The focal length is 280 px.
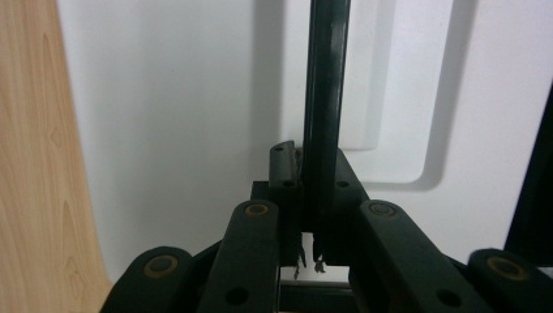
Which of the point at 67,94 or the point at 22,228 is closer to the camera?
the point at 67,94

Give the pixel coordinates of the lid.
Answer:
[181, 98]

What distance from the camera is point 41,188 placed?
1.047 feet

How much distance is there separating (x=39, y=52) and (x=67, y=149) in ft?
0.325

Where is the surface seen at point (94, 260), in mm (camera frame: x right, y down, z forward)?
(-222, 126, 343)

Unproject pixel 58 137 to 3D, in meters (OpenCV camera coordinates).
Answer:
(-0.235, -0.021, 0.301)

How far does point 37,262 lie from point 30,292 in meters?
0.048

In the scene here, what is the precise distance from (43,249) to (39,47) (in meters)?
0.236

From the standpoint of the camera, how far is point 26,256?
0.346 meters

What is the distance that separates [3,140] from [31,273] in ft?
0.561

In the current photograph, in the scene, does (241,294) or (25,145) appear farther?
(25,145)

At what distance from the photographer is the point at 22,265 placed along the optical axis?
13.78 inches

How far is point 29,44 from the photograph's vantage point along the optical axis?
27.8 centimetres

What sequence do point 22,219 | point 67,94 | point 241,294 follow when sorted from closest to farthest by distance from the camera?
point 241,294 < point 67,94 < point 22,219

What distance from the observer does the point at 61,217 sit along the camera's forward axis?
32.9 centimetres

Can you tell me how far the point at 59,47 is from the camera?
277 mm

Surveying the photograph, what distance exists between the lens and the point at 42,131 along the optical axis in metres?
0.300

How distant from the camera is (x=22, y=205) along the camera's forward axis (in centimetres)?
32.6
